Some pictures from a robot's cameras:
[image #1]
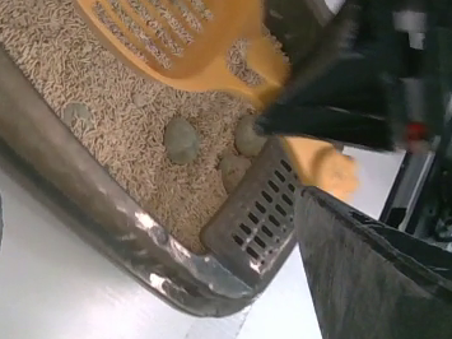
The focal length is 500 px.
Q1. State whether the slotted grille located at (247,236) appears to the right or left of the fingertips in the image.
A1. Right

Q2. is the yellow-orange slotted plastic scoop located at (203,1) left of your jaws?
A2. No

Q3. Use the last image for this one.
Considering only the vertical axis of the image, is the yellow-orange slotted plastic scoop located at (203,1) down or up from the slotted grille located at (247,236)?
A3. Up

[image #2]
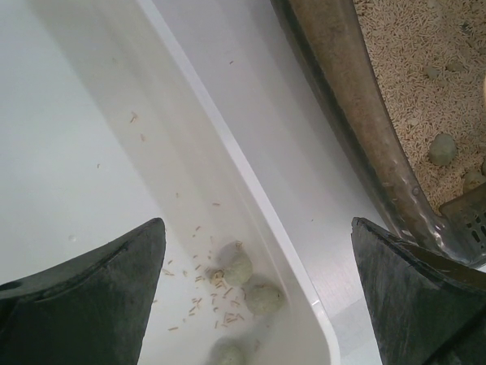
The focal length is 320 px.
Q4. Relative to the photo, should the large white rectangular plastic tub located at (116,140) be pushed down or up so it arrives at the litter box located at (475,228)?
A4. Down

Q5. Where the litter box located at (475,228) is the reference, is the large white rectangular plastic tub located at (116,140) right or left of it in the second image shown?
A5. Left

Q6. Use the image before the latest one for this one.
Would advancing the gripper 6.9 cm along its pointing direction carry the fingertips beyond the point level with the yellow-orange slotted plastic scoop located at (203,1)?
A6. No

